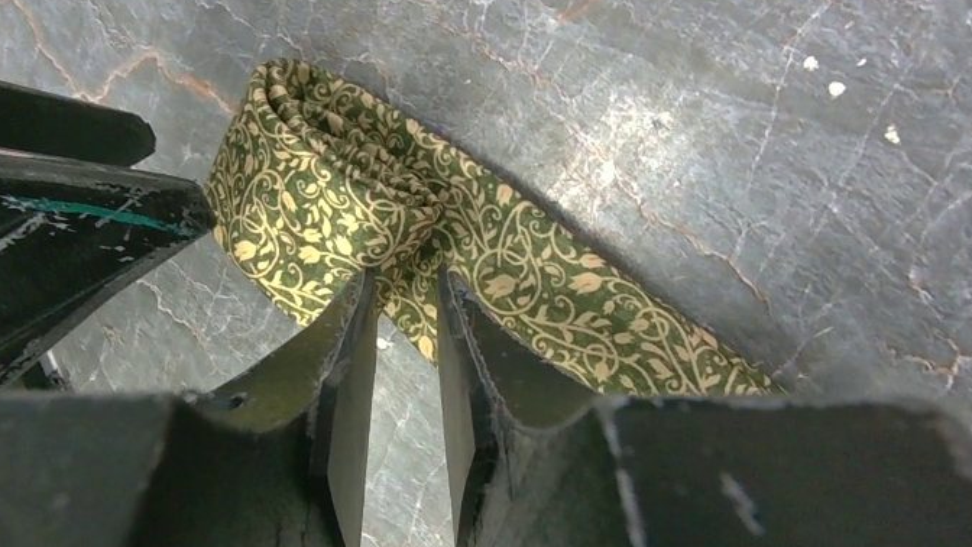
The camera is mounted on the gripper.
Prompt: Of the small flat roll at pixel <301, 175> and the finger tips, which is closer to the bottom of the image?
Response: the finger tips

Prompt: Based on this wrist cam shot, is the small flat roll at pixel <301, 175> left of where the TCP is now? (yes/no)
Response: yes

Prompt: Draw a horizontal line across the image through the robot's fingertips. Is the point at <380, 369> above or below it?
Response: below

